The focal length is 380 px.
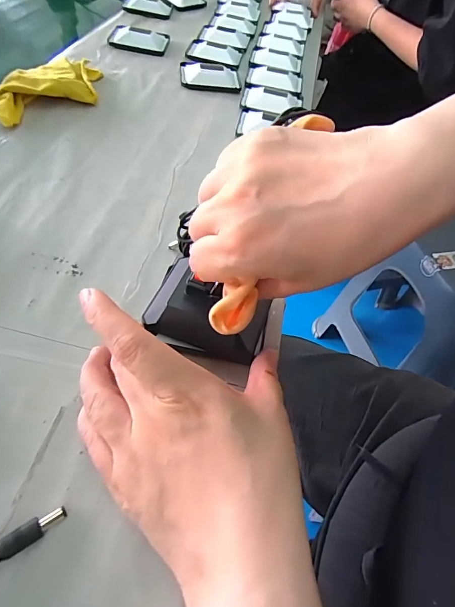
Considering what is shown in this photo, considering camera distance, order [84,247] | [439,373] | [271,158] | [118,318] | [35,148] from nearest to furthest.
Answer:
[271,158] < [118,318] < [84,247] < [35,148] < [439,373]

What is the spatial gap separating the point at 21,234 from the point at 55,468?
17.6cm

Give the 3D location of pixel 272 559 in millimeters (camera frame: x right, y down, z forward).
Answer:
(17, 96, 152)

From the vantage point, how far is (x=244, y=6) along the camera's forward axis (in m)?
0.65

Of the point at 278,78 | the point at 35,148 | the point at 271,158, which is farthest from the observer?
the point at 278,78

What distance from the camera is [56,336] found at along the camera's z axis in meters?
0.25

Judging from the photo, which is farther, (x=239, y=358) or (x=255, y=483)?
(x=239, y=358)

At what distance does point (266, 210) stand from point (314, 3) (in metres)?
0.83

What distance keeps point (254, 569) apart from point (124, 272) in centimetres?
20.3

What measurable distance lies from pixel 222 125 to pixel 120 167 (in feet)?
0.47

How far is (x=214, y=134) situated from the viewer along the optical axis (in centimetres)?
40.9

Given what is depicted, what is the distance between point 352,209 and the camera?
0.509 feet

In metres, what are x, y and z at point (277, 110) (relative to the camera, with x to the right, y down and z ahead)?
(0.063, -0.245, 0.451)

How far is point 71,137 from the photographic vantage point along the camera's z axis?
1.222 ft

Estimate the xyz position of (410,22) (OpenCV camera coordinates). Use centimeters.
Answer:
(35.9, -55.1, 67.2)

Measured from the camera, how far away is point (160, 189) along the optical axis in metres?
0.35

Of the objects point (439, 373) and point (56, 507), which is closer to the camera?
point (56, 507)

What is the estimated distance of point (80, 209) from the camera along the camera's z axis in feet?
1.04

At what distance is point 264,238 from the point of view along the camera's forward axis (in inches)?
6.26

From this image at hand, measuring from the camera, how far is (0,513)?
0.19 metres

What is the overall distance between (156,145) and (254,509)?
0.35m

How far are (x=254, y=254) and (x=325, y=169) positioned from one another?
0.162ft

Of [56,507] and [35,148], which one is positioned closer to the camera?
[56,507]
